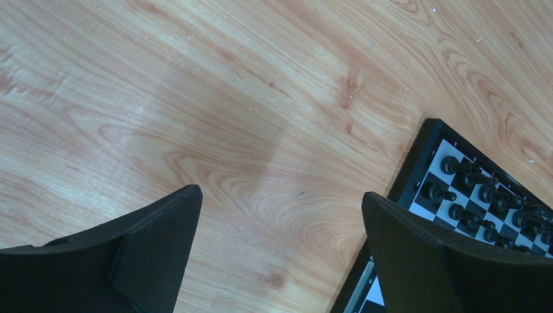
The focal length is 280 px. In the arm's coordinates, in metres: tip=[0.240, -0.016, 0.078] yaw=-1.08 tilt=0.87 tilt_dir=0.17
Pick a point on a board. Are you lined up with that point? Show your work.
Board: at (417, 169)
Going straight down, the gripper lands at: (249, 177)
Error right in the picture ≈ 0.149 m
Error up in the picture ≈ 0.005 m
Picture right, in the arm's axes = (cos(yaw), sin(yaw)) = (cos(-1.08), sin(-1.08)) = (0.471, -0.882)
Picture up, in the arm's axes = (-sin(yaw), cos(yaw)) = (0.882, 0.471)
Move = error right × picture right + error up × picture up = 0.149 × (0.471, -0.882) + 0.005 × (0.882, 0.471) = (0.075, -0.129) m
Goal = tip + move = (0.240, -0.016) + (0.075, -0.129) = (0.315, -0.145) m
Length of the move = √(0.075² + (-0.129)²) = 0.149 m
Lined up (within 0.02 m)? 0.149 ≥ 0.02, so no
